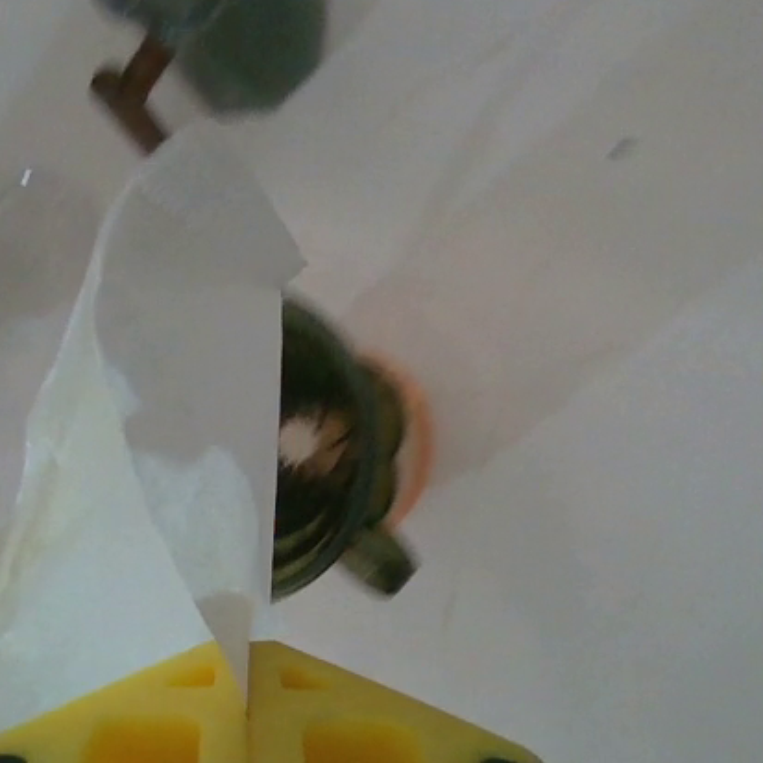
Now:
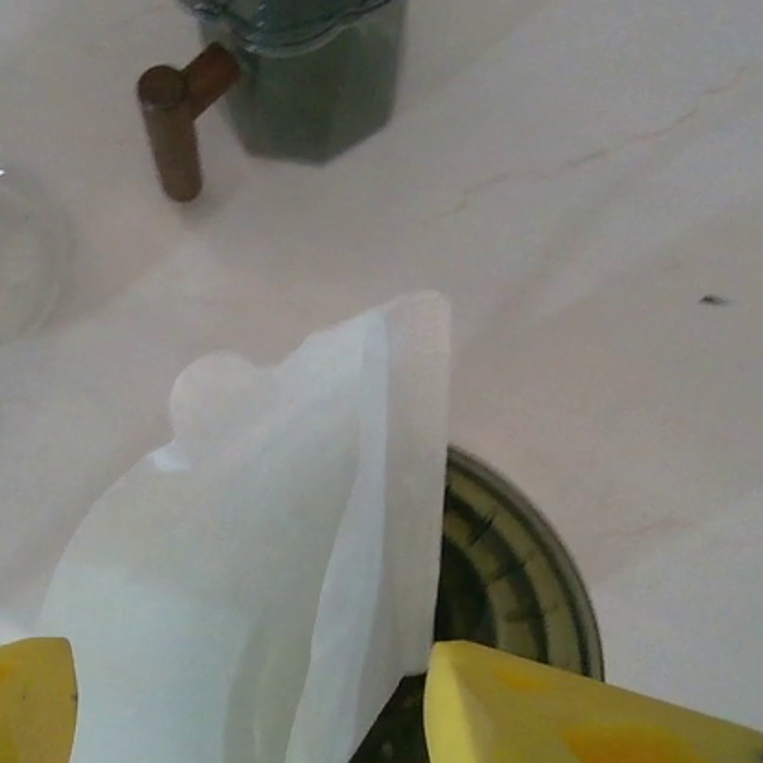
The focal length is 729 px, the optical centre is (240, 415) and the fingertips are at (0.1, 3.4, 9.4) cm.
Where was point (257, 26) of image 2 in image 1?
[169, 12]
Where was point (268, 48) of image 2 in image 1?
[179, 30]
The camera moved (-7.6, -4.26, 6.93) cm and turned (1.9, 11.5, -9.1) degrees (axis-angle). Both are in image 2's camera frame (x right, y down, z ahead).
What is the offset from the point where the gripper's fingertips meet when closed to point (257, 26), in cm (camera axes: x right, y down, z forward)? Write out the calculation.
Same point in image 1: (169, 12)
Lens distortion: small
With the camera's turn undone = (169, 12) rotated by (-1.9, -11.5, 9.1) degrees = (85, 13)
Shift in x = 85 − 257 = -172 px
Pixels from centre = 85 − 240 = -155 px
Depth = (focal length × move right − pixels from centre × move ahead) / shift = (729 × (-7.6) − (-155) × 6.93) / (-172) = (-5540.4 − (-1074.15)) / (-172) = -4466.25 / (-172) = 26.0 cm
Right of the camera = (x − centre x) × depth / focal length = (257 − 240) × 26.0 / 729 = 0.6 cm
Down from the camera = (y − centre y) × depth / focal length = (26 − 415) × 26.0 / 729 = -13.9 cm
Offset = (right, down, depth) − fingertips = (0.6, -13.9, 26.0) − (0.1, 3.4, 9.4) = (0.5, -17.3, 16.6) cm
Would closing now pinch that exact spot? no
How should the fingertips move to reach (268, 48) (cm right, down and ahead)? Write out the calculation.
Same point in image 1: (179, 30)
Lens distortion: small
With the camera's turn undone = (179, 30) rotated by (-1.9, -11.5, 9.1) degrees = (92, 33)
Shift in x = 92 − 268 = -176 px
Pixels from centre = 92 − 240 = -148 px
Depth = (focal length × move right − pixels from centre × move ahead) / shift = (729 × (-7.6) − (-148) × 6.93) / (-176) = (-5540.4 − (-1025.64)) / (-176) = -4514.76 / (-176) = 25.7 cm
Right of the camera = (x − centre x) × depth / focal length = (268 − 240) × 25.7 / 729 = 1.0 cm
Down from the camera = (y − centre y) × depth / focal length = (48 − 415) × 25.7 / 729 = -12.9 cm
Offset = (right, down, depth) − fingertips = (1.0, -12.9, 25.7) − (0.1, 3.4, 9.4) = (0.9, -16.3, 16.3) cm
Would closing now pinch that exact spot? no
